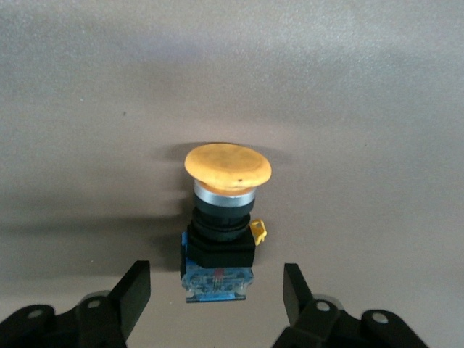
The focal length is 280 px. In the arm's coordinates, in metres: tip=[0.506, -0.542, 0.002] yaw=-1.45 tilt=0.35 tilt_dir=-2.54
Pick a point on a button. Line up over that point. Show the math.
Button: pixel (221, 232)
Where the gripper would land: (216, 283)
Error right in the image: about 0.002 m
Error up in the image: about 0.048 m
Image right, in the arm's axes = (cos(yaw), sin(yaw)) = (cos(-1.45), sin(-1.45)) = (0.121, -0.993)
Image up, in the arm's axes = (-sin(yaw), cos(yaw)) = (0.993, 0.121)
Move = error right * image right + error up * image up = 0.002 * (0.121, -0.993) + 0.048 * (0.993, 0.121) = (0.048, 0.004) m
New position = tip + move = (0.506, -0.542) + (0.048, 0.004) = (0.554, -0.538) m
Distance to move = sqrt(0.048^2 + 0.004^2) = 0.048 m
Already lined up (within 0.02 m)? 0.048 >= 0.02, so no
